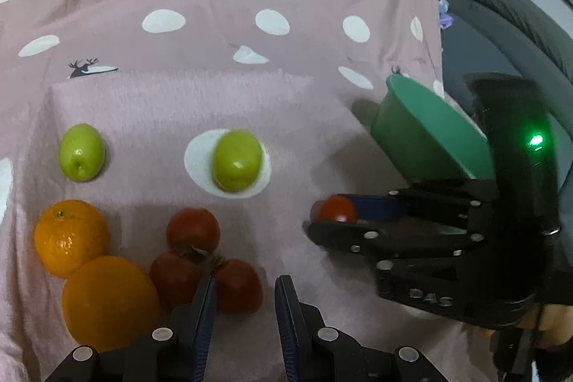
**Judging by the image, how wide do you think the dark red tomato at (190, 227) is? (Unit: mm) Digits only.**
29

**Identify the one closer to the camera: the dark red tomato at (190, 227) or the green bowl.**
dark red tomato

